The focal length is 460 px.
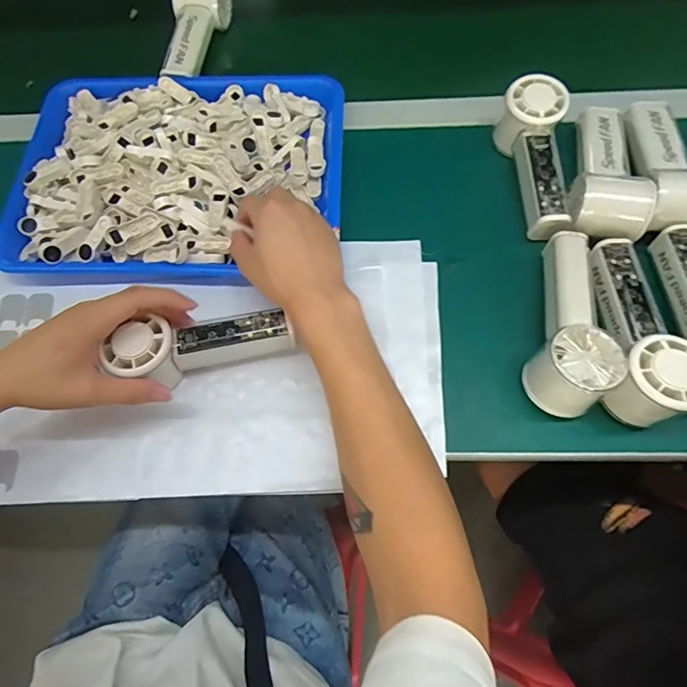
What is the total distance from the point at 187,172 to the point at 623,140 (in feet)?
1.403

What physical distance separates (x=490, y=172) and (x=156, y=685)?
1.866ft

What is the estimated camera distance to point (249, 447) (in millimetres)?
383

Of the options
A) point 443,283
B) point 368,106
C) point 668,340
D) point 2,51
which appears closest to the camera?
point 668,340

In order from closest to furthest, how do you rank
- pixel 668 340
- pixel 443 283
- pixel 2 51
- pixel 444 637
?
1. pixel 444 637
2. pixel 668 340
3. pixel 443 283
4. pixel 2 51

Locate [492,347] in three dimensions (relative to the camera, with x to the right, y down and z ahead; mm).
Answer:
(132, 3, 417)

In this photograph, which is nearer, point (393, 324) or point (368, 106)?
point (393, 324)

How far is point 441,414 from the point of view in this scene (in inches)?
15.58

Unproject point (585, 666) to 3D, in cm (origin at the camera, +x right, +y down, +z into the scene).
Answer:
(25.7, 34.4, 52.0)

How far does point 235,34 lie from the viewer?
0.600 meters

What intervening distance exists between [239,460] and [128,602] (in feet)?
0.660

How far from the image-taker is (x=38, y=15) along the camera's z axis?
60.2cm

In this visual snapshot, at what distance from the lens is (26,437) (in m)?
0.386

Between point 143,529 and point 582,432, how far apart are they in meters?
0.421

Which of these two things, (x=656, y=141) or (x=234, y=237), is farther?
(x=656, y=141)

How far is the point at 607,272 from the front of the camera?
15.83 inches

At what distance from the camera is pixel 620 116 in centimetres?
46.8

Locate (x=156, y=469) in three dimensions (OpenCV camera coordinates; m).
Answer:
(-0.153, 0.102, 0.371)

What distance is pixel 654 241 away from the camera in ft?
1.411

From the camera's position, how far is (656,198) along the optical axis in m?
0.401

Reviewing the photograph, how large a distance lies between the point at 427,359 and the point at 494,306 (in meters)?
0.084

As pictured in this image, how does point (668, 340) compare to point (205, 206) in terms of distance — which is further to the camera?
point (205, 206)

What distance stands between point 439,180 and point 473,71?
45.4 centimetres
